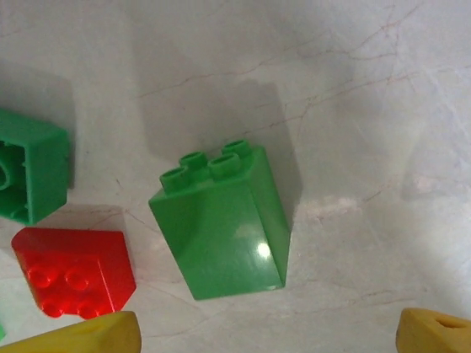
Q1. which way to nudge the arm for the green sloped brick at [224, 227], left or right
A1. left

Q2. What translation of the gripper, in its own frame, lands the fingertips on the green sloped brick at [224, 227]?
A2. 1.2 cm to the left, 2.4 cm up and 1.4 cm forward

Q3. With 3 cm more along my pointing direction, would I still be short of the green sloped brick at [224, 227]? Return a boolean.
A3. false

